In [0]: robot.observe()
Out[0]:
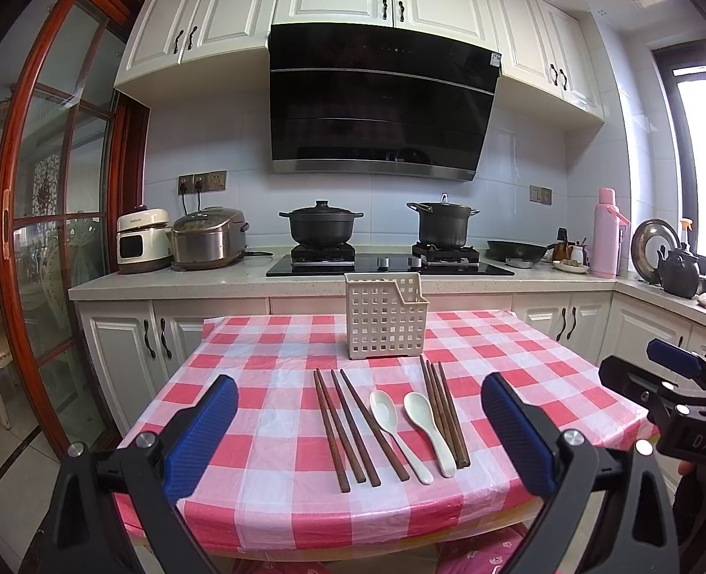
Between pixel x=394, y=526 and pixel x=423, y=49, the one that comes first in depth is pixel x=394, y=526.
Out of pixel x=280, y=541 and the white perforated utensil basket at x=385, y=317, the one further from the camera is the white perforated utensil basket at x=385, y=317.
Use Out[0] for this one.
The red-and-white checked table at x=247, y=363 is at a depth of 50.9 centimetres.
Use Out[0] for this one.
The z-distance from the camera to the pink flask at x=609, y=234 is 86.6 centimetres.
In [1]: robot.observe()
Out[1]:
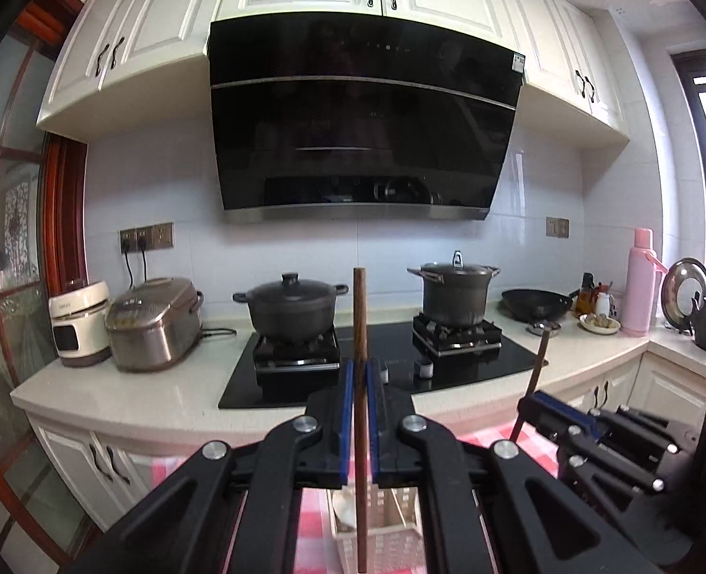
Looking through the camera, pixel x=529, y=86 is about 65.6 centimetres away.
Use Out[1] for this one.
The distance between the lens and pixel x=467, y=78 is 63.9 centimetres.
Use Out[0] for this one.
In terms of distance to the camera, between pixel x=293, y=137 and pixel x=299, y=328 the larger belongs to pixel x=293, y=137.
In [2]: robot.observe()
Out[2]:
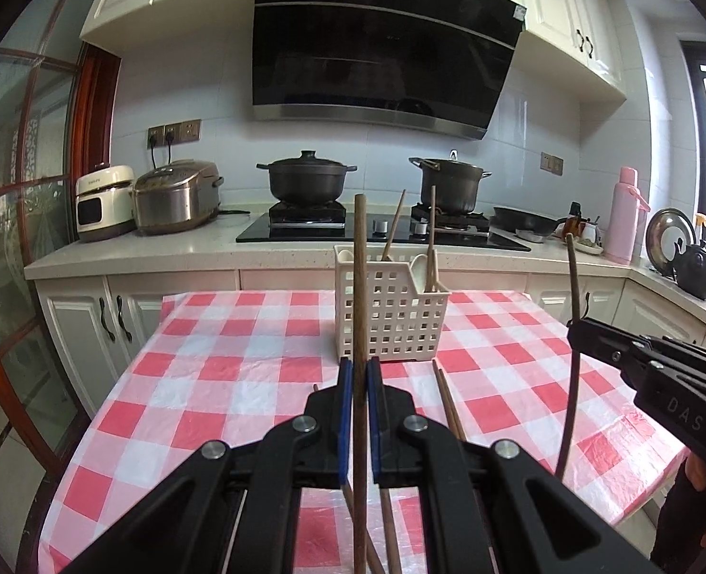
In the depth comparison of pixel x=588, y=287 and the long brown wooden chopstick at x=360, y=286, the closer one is the long brown wooden chopstick at x=360, y=286.
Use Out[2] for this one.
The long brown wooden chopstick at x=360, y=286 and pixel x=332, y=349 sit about 31.3 centimetres from each other.
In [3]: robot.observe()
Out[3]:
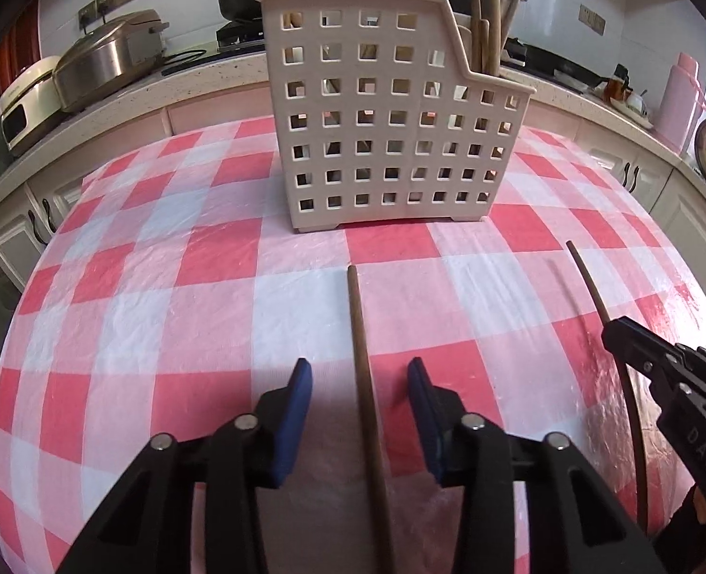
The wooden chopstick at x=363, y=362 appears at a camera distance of 13.4 centimetres.
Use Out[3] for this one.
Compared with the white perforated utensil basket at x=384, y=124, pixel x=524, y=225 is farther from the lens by 6.9 centimetres.
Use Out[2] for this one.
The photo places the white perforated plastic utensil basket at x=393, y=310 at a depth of 36.6 centimetres.
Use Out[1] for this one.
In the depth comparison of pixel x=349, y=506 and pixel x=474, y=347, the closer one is pixel x=349, y=506.
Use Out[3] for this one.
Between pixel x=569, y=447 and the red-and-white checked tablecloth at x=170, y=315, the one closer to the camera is pixel x=569, y=447.
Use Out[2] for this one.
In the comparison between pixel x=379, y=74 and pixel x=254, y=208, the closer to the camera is pixel x=379, y=74.
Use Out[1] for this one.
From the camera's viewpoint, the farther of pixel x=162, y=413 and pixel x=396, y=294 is pixel x=396, y=294.
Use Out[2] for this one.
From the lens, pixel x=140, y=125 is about 87.4 centimetres away.
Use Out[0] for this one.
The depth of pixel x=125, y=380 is 78.3 centimetres.
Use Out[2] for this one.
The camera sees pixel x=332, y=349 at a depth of 42.8 centimetres.
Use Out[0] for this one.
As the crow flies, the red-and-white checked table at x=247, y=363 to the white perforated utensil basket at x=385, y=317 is 26.8 centimetres.
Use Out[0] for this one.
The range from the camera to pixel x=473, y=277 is 83.3 centimetres.
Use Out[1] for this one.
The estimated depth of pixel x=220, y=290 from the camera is 98.7 centimetres.
